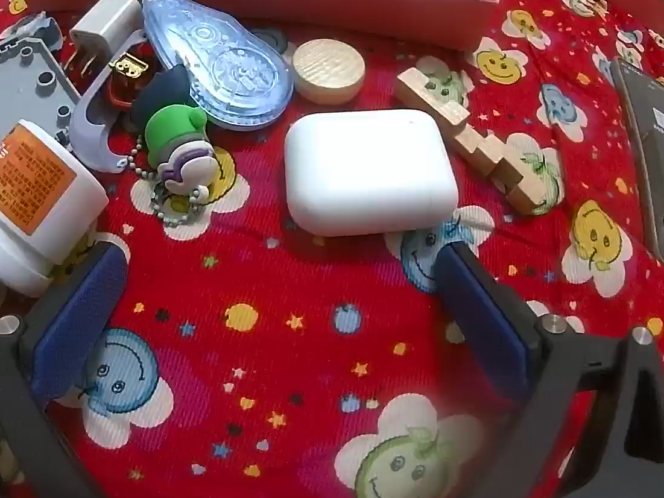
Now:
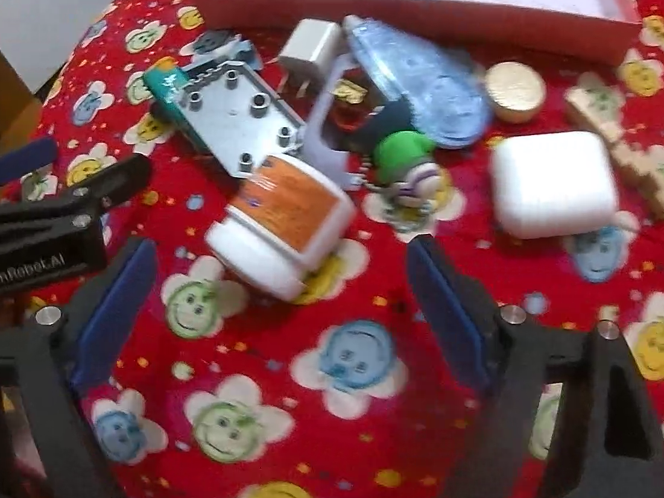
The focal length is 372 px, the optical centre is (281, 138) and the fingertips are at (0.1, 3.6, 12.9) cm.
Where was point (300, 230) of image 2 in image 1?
[25, 205]
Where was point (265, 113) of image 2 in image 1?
[50, 91]
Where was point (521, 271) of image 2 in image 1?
[321, 277]
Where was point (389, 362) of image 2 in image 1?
[151, 383]
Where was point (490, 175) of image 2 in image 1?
[284, 160]
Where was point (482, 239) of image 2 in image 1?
[271, 237]
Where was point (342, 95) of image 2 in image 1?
[121, 68]
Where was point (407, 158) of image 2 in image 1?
[174, 136]
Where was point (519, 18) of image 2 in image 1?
out of view
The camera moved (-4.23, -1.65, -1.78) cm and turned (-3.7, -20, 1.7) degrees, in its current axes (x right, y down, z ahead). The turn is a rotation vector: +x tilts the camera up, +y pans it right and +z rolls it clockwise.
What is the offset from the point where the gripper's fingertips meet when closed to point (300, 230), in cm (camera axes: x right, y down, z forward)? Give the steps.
Same point in image 1: (25, 205)
Lens distortion: too large to triangulate
Depth ≈ 12.1 cm
Right of the camera = (x - centre x) * depth / focal length = (300 - 281) * 12.1 / 372 = 0.6 cm
Down from the camera = (y - centre y) * depth / focal length = (230 - 138) * 12.1 / 372 = 3.0 cm
Offset = (right, down, depth) - fingertips = (0.6, 3.0, 12.1) - (0.1, 3.6, 12.9) = (0.5, -0.6, -0.8) cm
Between the fingers? yes
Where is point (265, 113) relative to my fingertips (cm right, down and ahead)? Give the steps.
Same point in image 1: (50, 91)
Lens distortion: too large to triangulate
Depth ≈ 19.0 cm
Right of the camera = (x - centre x) * depth / focal length = (265 - 281) * 19.0 / 372 = -0.8 cm
Down from the camera = (y - centre y) * depth / focal length = (113 - 138) * 19.0 / 372 = -1.3 cm
Offset = (right, down, depth) - fingertips = (-0.8, -1.3, 19.0) - (0.1, 3.6, 12.9) = (-0.9, -4.9, 6.1) cm
Between the fingers? no
